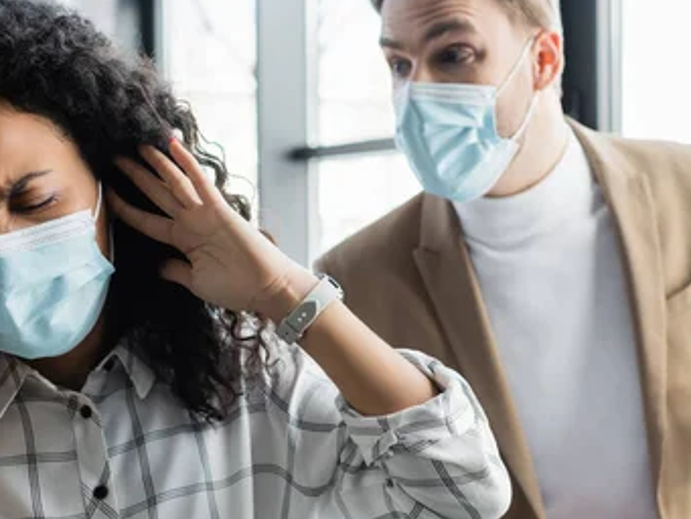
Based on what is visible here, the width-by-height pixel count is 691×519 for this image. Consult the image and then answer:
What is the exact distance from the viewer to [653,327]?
1.43 m

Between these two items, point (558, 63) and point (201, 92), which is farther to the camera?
point (201, 92)

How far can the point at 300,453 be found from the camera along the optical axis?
130 cm

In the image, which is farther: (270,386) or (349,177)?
(349,177)

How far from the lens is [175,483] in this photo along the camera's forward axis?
124cm

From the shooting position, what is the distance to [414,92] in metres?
1.61

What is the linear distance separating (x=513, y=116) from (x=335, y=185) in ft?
4.52

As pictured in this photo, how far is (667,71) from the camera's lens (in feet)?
6.60

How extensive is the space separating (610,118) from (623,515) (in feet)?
2.66

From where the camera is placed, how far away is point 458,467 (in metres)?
1.23

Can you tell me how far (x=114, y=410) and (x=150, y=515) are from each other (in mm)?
130

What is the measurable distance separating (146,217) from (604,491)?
0.71 metres

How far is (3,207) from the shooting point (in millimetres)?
1184

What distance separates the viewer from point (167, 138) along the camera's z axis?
1.29 m

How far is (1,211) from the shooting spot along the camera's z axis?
3.88 ft

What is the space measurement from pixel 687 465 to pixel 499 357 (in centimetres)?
28

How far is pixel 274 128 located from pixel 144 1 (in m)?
1.40

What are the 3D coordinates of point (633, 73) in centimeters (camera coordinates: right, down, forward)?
(54, -35, 205)

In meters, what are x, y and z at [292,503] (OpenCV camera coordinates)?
(-0.06, 0.29, 1.29)

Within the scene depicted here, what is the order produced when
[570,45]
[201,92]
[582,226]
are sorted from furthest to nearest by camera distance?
1. [201,92]
2. [570,45]
3. [582,226]

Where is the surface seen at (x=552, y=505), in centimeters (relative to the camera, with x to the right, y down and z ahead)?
(28, 33, 148)

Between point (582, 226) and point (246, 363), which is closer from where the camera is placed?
point (246, 363)

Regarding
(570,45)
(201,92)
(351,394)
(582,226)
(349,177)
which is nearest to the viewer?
(351,394)
